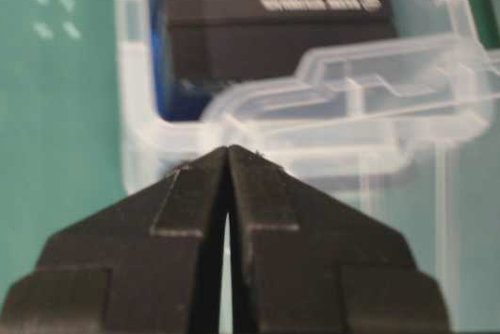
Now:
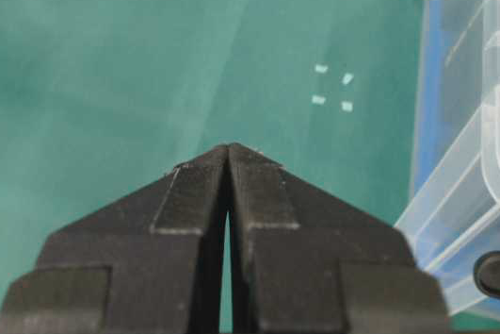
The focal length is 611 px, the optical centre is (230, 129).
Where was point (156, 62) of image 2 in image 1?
out of view
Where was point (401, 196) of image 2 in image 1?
hidden
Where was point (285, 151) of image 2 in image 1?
[22, 90]
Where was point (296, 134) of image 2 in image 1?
[28, 70]
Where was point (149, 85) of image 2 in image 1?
out of view
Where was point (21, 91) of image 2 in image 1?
out of view
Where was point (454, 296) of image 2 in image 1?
hidden
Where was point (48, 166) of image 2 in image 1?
out of view
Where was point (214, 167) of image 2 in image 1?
on the gripper
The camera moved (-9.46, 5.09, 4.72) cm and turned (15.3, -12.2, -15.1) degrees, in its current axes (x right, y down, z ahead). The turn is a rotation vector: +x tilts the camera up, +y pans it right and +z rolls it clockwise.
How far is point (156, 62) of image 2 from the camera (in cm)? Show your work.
Match in image 1: out of view, so can't triangulate
Depth by eye ≈ 43.5 cm
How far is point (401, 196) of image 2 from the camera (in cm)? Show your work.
Match in image 1: hidden, so can't triangulate
Depth by eye ≈ 39.8 cm
